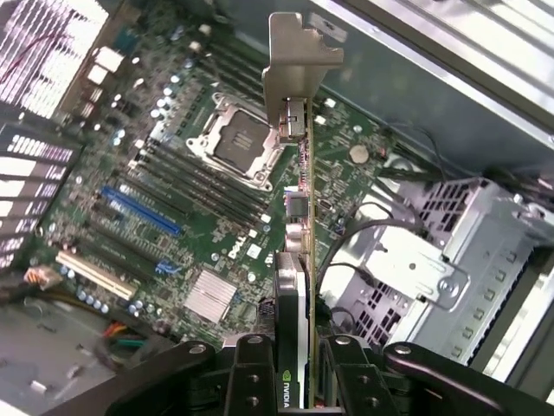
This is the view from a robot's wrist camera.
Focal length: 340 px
How far off is the gpu seen at 300,261 from whoever took this picture (millimetres)? Reply in plain English.
Answer: The z-distance from the camera to the gpu seen at 300,261 is 143 millimeters.
between the green motherboard seen at 174,173 and point 32,131 which is further from camera
Reply in plain English.
Answer: Of the green motherboard seen at 174,173 and point 32,131, the more remote from the camera is the green motherboard seen at 174,173.
Give the depth of point 518,70 relative to the camera. Give it in millimetres. Reply in plain English.
Answer: Seen from the camera, point 518,70 lies at a depth of 395 millimeters.
Looking at this photo, what's the depth of point 249,218 (millimetres)? Reply in plain English.
Answer: Point 249,218 appears at a camera distance of 361 millimeters.
At what distance from the camera does the small ribbed silver heatsink seen at 209,295 appear (millimetres)? Reply in plain English.
Answer: The estimated depth of the small ribbed silver heatsink seen at 209,295 from the camera is 356 millimeters.
